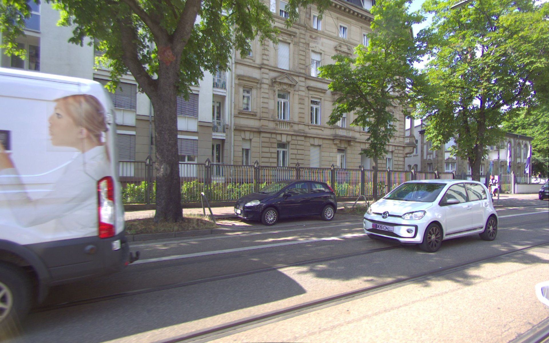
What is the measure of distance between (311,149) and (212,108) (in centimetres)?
881

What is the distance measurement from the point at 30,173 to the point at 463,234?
8.77 meters

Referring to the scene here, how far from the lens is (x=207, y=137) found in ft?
63.1

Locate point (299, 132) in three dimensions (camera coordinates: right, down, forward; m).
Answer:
(1.82, -3.19, 22.59)

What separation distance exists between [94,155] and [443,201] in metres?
6.49

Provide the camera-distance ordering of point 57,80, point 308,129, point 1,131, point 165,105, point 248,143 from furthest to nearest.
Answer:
point 308,129 → point 248,143 → point 165,105 → point 57,80 → point 1,131

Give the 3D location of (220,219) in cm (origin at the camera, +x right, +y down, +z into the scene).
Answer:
(-193, 153, 974)

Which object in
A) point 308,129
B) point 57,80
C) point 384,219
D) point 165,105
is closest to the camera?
point 57,80

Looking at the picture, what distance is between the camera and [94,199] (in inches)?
115

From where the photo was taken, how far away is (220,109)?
20450 mm

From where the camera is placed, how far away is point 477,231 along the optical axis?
278 inches

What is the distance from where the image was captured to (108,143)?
301cm

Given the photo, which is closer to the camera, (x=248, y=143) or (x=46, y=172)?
(x=46, y=172)

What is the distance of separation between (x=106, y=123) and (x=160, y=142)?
527 centimetres

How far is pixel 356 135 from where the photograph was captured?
86.5ft

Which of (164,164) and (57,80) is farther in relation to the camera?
(164,164)

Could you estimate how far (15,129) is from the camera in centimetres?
262

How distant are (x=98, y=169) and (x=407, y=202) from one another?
19.0 ft

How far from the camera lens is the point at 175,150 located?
848cm

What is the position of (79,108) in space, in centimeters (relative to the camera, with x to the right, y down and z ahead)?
(-202, -64, 288)

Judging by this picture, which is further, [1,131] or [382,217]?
[382,217]

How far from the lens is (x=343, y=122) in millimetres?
25786

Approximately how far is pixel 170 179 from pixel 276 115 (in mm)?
15272
